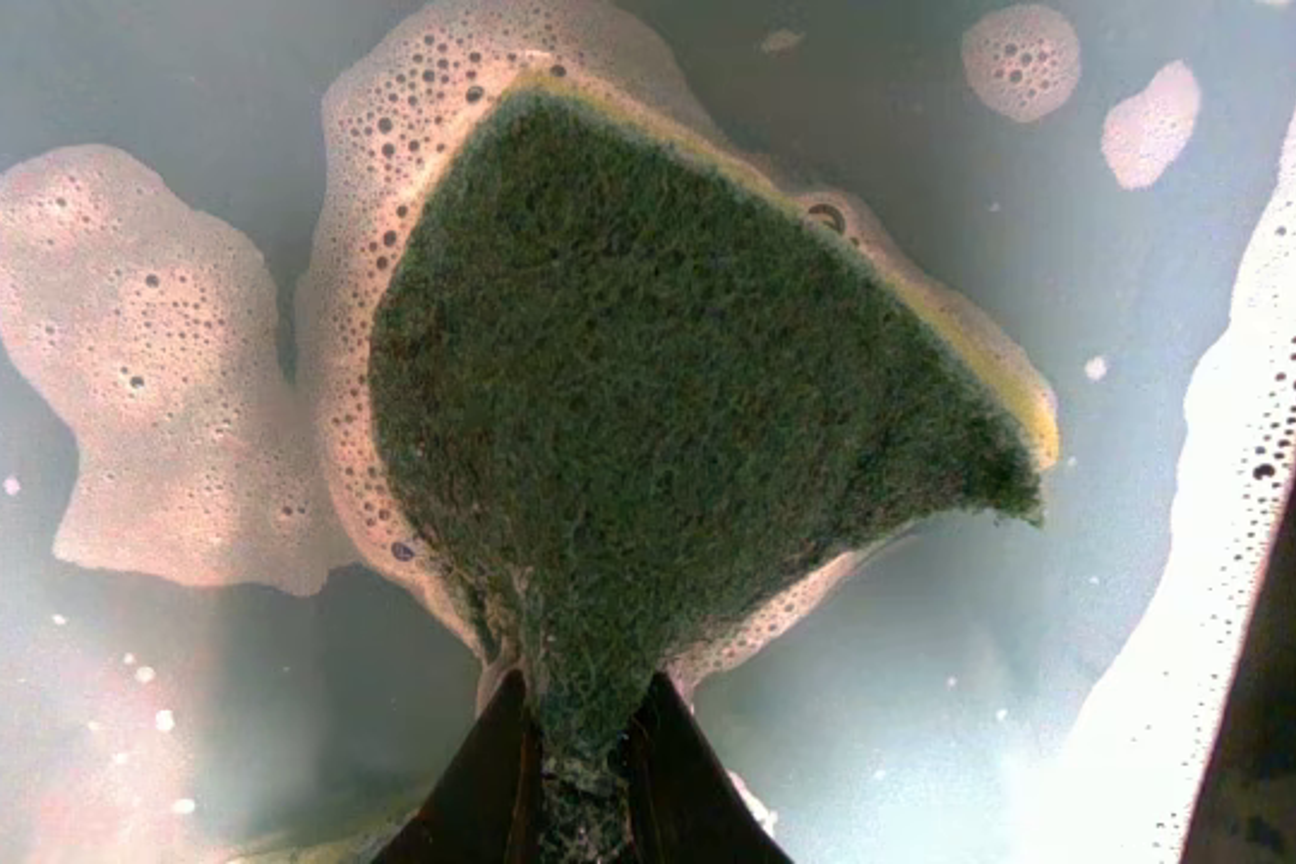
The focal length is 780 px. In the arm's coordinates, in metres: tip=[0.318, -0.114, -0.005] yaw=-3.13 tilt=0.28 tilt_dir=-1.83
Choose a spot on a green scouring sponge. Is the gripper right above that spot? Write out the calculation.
Green scouring sponge: at (675, 409)
Going straight down, the gripper lands at: (576, 709)
Offset right in the picture ≈ 0.009 m
Offset up in the picture ≈ 0.039 m
Picture right, in the arm's axes = (cos(yaw), sin(yaw)) = (cos(-3.13), sin(-3.13)) = (-1.000, -0.012)
Picture up, in the arm's axes = (-sin(yaw), cos(yaw)) = (0.012, -1.000)
Move = offset right * picture right + offset up * picture up = 0.009 * (-1.000, -0.012) + 0.039 * (0.012, -1.000) = (-0.009, -0.039) m
New position = tip + move = (0.318, -0.114) + (-0.009, -0.039) = (0.309, -0.153) m
Distance to move = sqrt((-0.009)^2 + (-0.039)^2) = 0.040 m
Lined up (within 0.02 m)? 0.040 >= 0.02, so no
